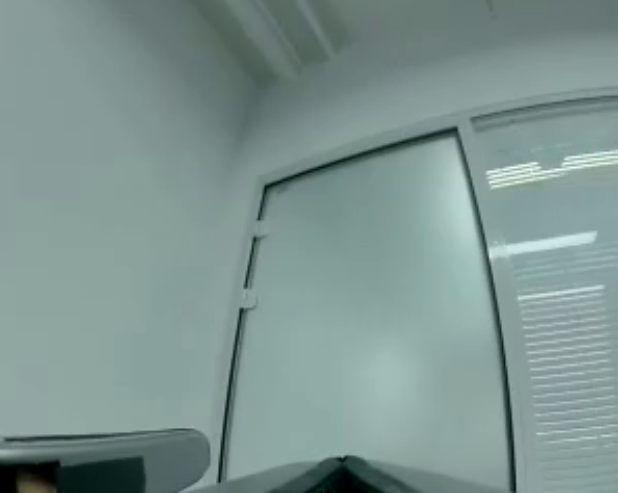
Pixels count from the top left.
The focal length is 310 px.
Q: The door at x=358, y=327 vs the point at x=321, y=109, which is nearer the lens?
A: The door at x=358, y=327
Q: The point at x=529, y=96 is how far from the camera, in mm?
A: Roughly 1024mm
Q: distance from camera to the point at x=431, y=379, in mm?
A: Roughly 734mm
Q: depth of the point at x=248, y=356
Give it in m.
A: Roughly 1.078m
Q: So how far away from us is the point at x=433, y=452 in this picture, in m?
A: Roughly 0.631m
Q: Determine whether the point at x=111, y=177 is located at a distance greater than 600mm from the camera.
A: Yes
